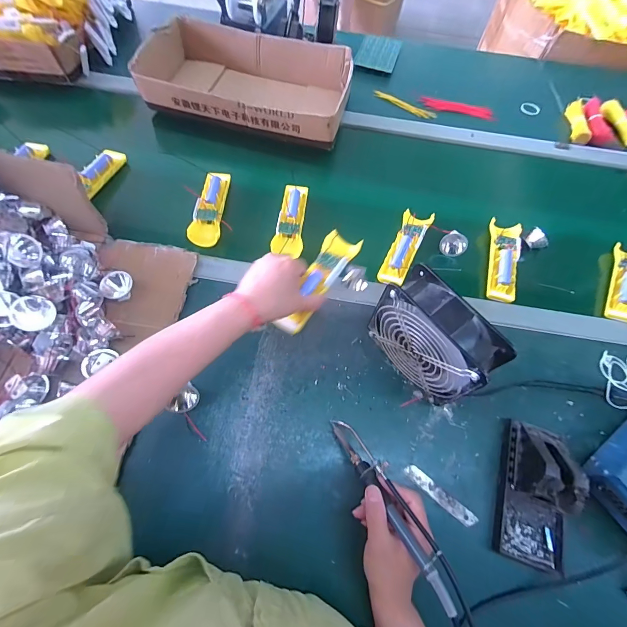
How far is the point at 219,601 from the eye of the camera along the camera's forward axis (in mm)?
258

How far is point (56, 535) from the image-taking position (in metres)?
0.211

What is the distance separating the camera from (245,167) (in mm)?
874

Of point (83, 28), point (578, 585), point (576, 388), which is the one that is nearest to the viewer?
point (578, 585)

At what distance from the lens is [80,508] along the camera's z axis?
0.775ft

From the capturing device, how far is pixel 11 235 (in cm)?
43.7

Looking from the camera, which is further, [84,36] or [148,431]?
[84,36]

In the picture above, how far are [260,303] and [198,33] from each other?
29.26 inches

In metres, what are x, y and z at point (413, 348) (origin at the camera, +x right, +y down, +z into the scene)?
(0.125, 0.044, 0.410)

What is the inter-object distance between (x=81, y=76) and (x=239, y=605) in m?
0.998

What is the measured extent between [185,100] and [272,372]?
0.575 meters

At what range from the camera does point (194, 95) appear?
639mm

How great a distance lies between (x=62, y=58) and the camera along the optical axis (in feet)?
2.217

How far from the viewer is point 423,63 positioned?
2.808 ft

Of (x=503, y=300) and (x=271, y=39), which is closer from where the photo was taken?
(x=503, y=300)

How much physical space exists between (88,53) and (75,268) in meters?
0.579

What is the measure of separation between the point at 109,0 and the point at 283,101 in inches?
19.43

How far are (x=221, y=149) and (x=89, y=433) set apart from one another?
2.512ft

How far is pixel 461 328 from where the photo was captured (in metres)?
0.350

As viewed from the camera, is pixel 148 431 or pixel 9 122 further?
pixel 9 122

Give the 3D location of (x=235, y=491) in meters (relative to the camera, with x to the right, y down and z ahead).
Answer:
(-0.097, 0.221, 0.405)

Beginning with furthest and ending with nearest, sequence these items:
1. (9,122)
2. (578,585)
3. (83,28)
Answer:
(9,122), (83,28), (578,585)

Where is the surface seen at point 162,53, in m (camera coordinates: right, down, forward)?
(-0.323, -0.555, 0.697)
